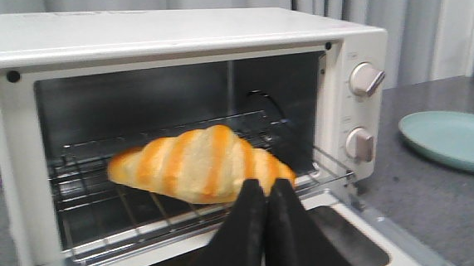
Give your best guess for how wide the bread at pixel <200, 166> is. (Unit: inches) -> around 2.4 inches
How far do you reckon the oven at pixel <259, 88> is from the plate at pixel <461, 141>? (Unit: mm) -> around 316 millimeters
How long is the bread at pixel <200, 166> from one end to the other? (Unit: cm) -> around 13.1 centimeters
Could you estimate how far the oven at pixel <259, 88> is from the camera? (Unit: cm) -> around 51.3 centimeters
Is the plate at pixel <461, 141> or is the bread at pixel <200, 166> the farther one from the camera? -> the plate
